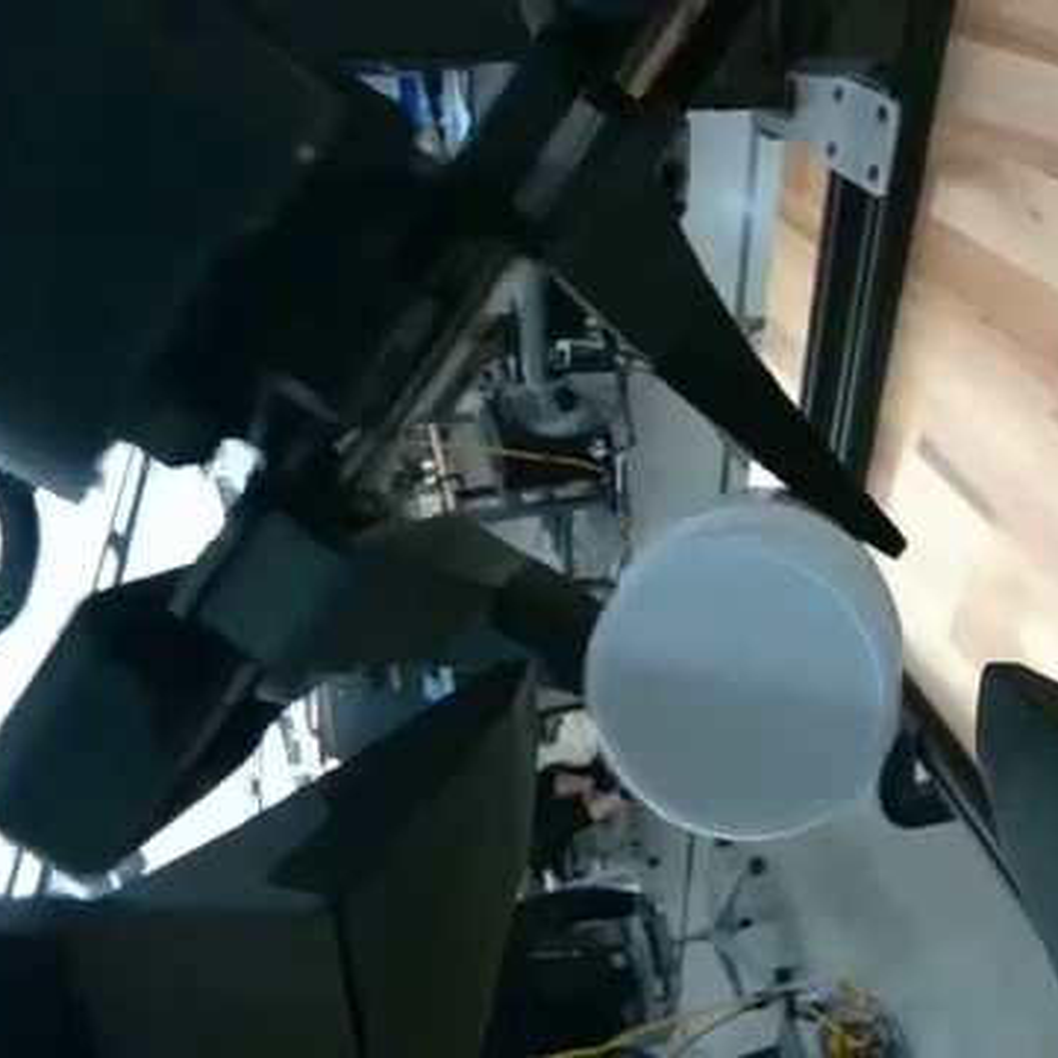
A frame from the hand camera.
Is the white cap at 742,680 more than 2 cm in width?
1. Yes 2. No
Answer: 1. Yes
Can you tell how far the white cap at 742,680 is from the camera?
1. 17.5 cm 2. 10.8 cm
Answer: 2. 10.8 cm
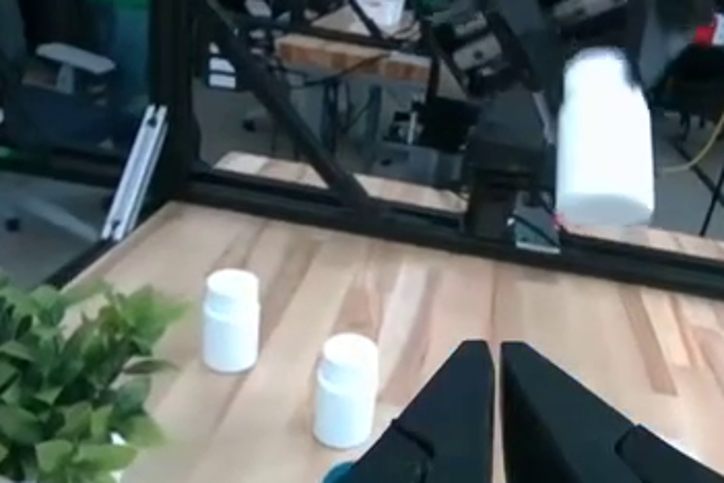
Is the bottle at 232,306 more than 7 cm in width?
1. Yes 2. No
Answer: 2. No
Can you tell how far the bottle at 232,306 is from the camera?
1. 224.3 cm 2. 22.7 cm 3. 104.5 cm 4. 48.7 cm
Answer: 4. 48.7 cm
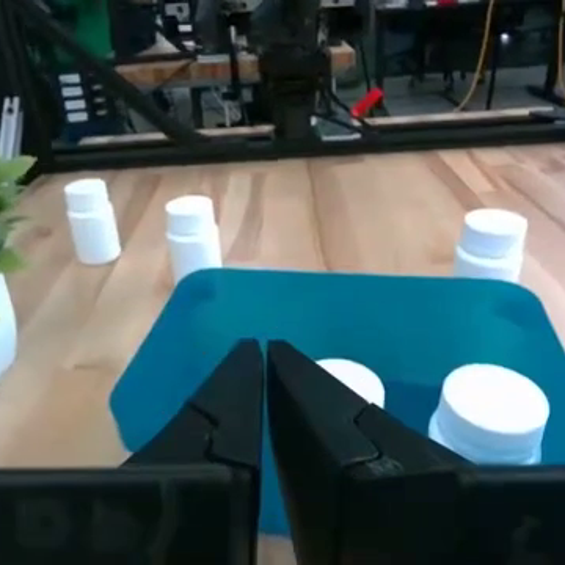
Can you tell how far the teal basket at 418,327 is from the camera?
1. 28.3 cm 2. 41.4 cm 3. 19.3 cm 4. 13.2 cm
Answer: 1. 28.3 cm
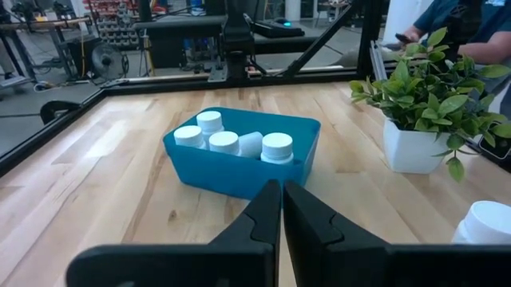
Can you tell how far the teal-blue basket at 233,175 is from the camera?
1. 19.3 cm 2. 11.4 cm 3. 32.5 cm
Answer: 3. 32.5 cm
